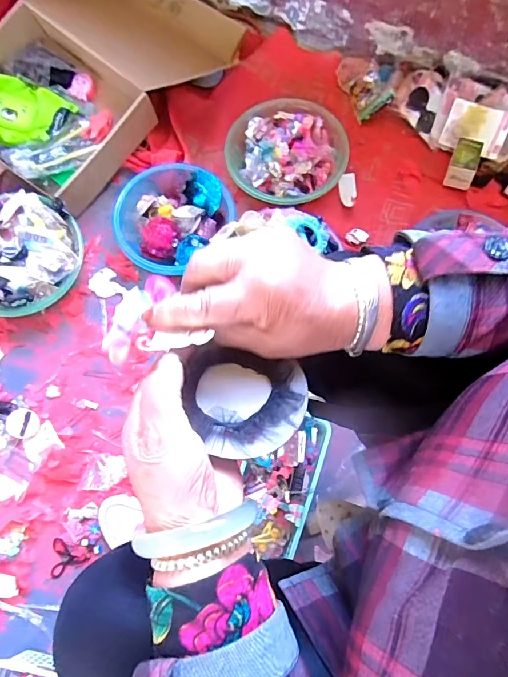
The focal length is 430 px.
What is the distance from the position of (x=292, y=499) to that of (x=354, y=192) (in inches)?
24.97

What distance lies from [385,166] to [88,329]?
2.318 feet

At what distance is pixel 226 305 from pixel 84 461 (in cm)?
61.9

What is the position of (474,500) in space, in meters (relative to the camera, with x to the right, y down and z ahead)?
(0.113, 0.084, 0.210)

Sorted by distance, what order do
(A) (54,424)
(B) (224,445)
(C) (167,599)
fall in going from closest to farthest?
(C) (167,599) < (B) (224,445) < (A) (54,424)

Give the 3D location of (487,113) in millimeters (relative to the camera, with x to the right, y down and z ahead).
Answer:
(481, -452, 943)

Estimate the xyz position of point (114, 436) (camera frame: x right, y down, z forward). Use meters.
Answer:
(-0.258, 0.184, 0.775)

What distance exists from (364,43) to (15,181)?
2.712 ft

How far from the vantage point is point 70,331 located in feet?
2.75

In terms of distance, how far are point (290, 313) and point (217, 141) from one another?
862mm

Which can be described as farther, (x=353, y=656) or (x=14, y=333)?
(x=14, y=333)

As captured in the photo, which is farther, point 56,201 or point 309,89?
point 309,89

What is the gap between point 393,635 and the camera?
196mm

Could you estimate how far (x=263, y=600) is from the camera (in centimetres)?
23.4

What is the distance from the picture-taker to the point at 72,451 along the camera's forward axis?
0.75m

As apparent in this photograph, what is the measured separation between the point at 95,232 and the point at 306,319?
0.78 metres

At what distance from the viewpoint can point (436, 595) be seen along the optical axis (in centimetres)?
18.8

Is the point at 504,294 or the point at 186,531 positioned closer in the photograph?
the point at 186,531

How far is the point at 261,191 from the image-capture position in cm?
88.4

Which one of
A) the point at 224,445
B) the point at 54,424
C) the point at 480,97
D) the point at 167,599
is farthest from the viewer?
the point at 480,97

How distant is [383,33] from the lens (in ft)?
3.29

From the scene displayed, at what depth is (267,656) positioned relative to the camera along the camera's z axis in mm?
212

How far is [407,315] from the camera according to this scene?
279 millimetres
